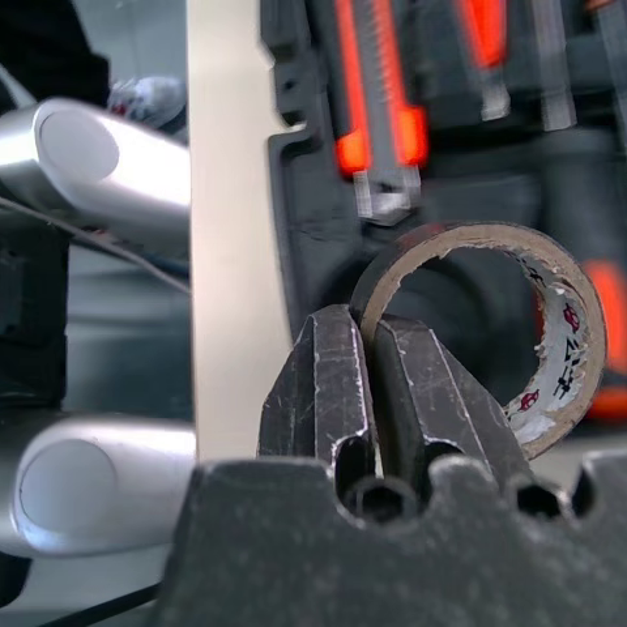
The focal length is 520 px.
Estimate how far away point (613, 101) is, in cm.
16.8
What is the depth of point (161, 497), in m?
0.357
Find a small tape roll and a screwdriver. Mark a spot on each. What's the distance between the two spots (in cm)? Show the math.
Small tape roll: pixel (554, 401), depth ≈ 10.5 cm
Screwdriver: pixel (574, 153), depth ≈ 16.8 cm
Difference across the image ≈ 7.8 cm
Depth difference = 16.8 - 10.5 = 6.3 cm
Distance = √(difference across the image² + depth difference²) = √(7.8² + 6.3²) = 10.0 cm
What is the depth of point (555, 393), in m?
0.106
